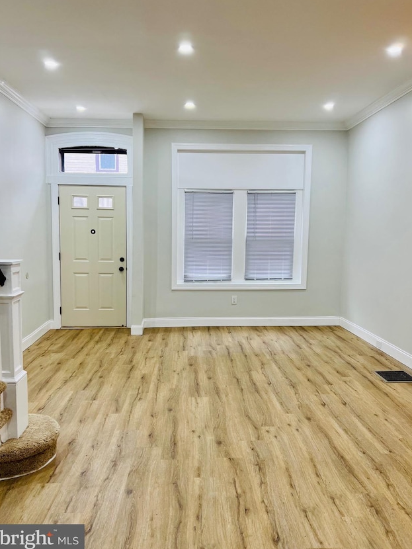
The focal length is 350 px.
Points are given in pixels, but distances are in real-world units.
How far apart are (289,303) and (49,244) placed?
3.50m

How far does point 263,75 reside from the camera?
3318mm

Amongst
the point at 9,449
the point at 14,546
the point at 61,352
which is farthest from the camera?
the point at 61,352

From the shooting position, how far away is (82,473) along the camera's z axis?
198 cm

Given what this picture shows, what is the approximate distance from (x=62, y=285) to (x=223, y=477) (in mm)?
3738

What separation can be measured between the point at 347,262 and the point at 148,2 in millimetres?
3933

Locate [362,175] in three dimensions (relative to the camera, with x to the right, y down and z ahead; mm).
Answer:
(2033, -1288, 4560)

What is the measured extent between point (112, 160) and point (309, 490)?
4.47 m

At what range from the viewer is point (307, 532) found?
1.61 meters

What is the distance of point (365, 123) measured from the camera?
14.6 ft

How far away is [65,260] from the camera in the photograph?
191 inches

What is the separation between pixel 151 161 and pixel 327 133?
2.51 meters

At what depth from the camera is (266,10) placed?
2313mm

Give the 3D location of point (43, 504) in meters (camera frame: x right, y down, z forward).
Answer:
(-0.80, 1.14, 1.74)

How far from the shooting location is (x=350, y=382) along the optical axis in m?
3.26

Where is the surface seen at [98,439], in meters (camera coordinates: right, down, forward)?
(-0.71, 1.09, 2.32)

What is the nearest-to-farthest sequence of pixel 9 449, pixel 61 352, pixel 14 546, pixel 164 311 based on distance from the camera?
pixel 14 546, pixel 9 449, pixel 61 352, pixel 164 311

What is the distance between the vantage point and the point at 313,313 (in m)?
5.19

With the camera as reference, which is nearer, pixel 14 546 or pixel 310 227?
pixel 14 546

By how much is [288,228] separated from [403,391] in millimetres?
2689

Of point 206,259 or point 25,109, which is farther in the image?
point 206,259

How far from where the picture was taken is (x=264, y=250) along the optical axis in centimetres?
512

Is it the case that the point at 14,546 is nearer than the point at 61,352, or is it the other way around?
the point at 14,546
